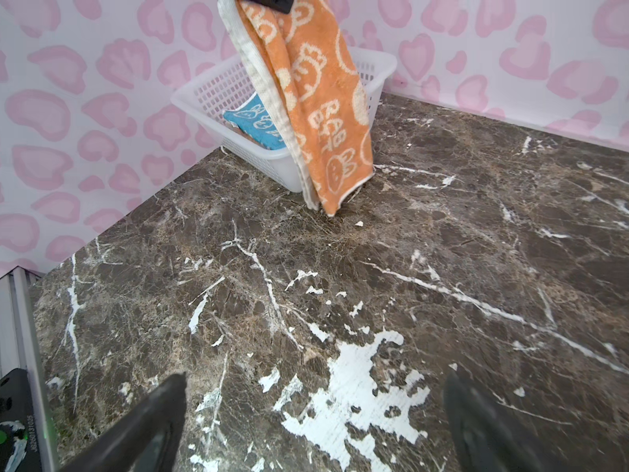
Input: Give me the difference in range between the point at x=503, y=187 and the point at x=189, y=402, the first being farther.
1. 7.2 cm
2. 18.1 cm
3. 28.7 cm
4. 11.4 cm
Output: 1.
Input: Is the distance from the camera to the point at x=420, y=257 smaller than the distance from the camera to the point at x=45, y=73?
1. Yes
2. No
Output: 1.
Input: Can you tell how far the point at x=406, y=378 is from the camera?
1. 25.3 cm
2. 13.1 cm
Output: 1.
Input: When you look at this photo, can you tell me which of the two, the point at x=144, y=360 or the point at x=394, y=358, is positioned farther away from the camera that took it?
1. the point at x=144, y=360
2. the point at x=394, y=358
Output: 1.
